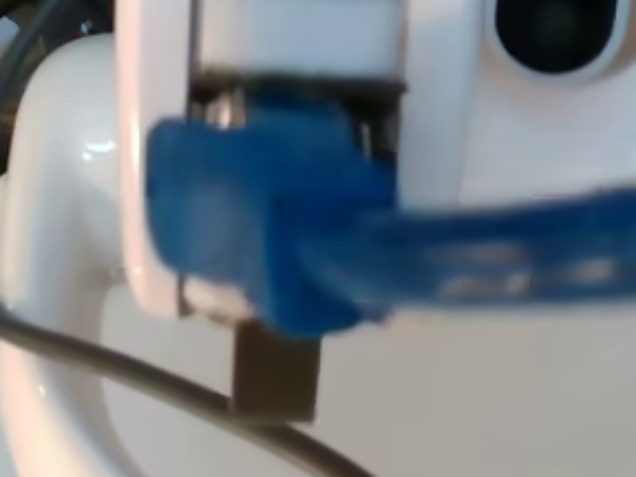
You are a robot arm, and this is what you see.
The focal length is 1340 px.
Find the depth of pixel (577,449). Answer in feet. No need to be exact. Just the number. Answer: 4
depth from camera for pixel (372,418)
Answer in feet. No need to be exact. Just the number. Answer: 4
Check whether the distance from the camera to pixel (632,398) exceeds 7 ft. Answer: No.
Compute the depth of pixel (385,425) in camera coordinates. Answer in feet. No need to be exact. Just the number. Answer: 4
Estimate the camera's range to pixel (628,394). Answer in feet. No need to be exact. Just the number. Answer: 5
